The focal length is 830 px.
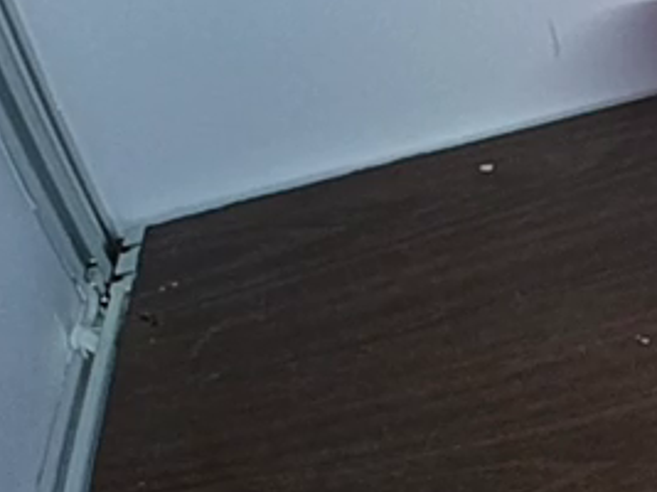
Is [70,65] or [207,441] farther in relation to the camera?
[70,65]

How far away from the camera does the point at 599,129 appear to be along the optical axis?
440 millimetres

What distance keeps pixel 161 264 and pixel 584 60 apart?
0.900 ft

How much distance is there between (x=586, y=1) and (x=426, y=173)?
139mm

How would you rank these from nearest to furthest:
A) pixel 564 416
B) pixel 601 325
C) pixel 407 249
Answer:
pixel 564 416 < pixel 601 325 < pixel 407 249

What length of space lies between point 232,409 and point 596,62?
29.8cm

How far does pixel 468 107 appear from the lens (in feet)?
1.603

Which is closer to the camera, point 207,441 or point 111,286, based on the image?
point 207,441

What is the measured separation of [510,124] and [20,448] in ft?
1.091

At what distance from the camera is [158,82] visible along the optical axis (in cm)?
47.9

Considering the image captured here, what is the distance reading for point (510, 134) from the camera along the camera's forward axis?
46.3cm

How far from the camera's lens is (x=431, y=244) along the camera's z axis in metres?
0.399

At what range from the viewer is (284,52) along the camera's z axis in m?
0.469

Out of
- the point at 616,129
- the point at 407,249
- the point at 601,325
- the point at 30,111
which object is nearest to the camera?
the point at 601,325

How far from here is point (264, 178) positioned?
0.514m

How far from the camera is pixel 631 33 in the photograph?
18.11 inches

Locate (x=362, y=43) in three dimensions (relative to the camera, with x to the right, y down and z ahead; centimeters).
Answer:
(1.9, -11.6, 46.5)

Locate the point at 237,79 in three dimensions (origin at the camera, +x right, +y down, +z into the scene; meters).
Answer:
(-0.054, -0.096, 0.478)

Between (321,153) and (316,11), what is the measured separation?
0.299ft

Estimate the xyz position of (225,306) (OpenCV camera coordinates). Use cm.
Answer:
(-5.1, 3.0, 40.7)

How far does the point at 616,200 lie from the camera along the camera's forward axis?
38.5cm

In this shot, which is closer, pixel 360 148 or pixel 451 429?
pixel 451 429

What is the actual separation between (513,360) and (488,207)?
0.112 meters
